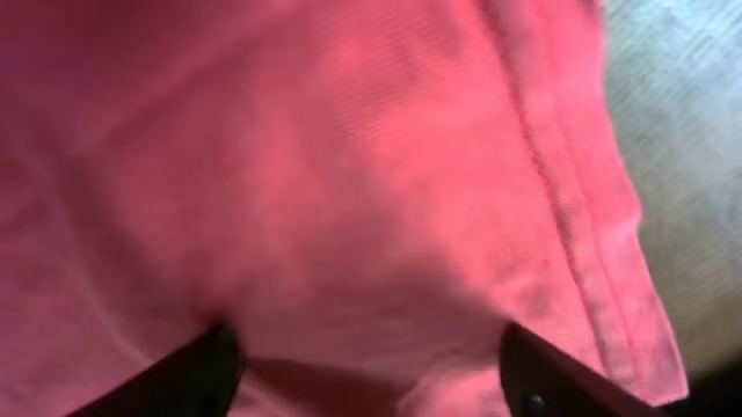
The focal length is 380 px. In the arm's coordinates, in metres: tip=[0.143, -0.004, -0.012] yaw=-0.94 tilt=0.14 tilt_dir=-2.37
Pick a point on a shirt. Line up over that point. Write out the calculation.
Shirt: pixel (349, 174)
Where the gripper would land: (366, 339)
Gap right in the picture ≈ -0.002 m
Gap up in the picture ≈ 0.048 m
Picture right, in the arm's axes = (cos(yaw), sin(yaw)) = (cos(-0.94), sin(-0.94)) = (0.590, -0.808)
Picture up, in the arm's axes = (-sin(yaw), cos(yaw)) = (0.808, 0.590)
Move = gap right × picture right + gap up × picture up = -0.002 × (0.590, -0.808) + 0.048 × (0.808, 0.590) = (0.038, 0.030) m
Target = tip + move = (0.143, -0.004) + (0.038, 0.030) = (0.181, 0.026) m
Distance to move = √(0.038² + 0.030²) = 0.048 m
Already lined up (within 0.02 m)? 0.048 ≥ 0.02, so no
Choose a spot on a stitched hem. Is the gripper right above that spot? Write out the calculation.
Stitched hem: pixel (580, 233)
Where the gripper would land: (366, 339)
Gap right in the picture ≈ 0.046 m
Gap up in the picture ≈ 0.034 m
Picture right, in the arm's axes = (cos(yaw), sin(yaw)) = (cos(-0.94), sin(-0.94)) = (0.590, -0.808)
Picture up, in the arm's axes = (-sin(yaw), cos(yaw)) = (0.808, 0.590)
Move = gap right × picture right + gap up × picture up = 0.046 × (0.590, -0.808) + 0.034 × (0.808, 0.590) = (0.055, -0.017) m
Target = tip + move = (0.143, -0.004) + (0.055, -0.017) = (0.198, -0.021) m
Distance to move = √(0.055² + (-0.017)²) = 0.058 m
Lined up (within 0.02 m)? 0.058 ≥ 0.02, so no
